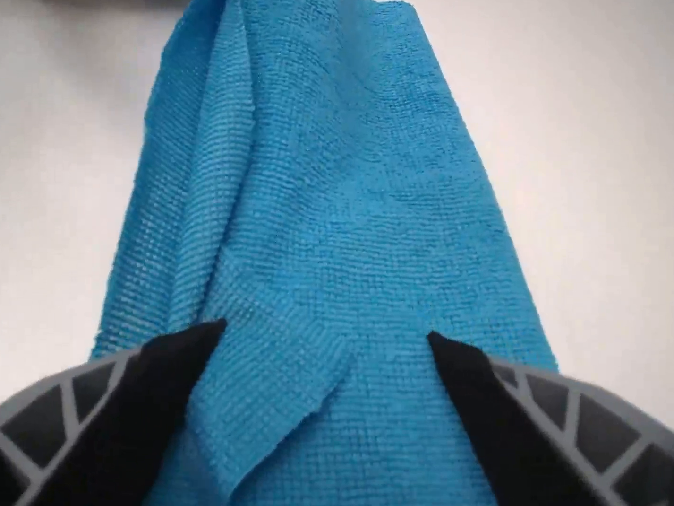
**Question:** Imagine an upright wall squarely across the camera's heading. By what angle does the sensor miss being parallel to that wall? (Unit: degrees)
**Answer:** 53°

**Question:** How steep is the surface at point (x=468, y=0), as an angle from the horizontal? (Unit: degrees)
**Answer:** 0°

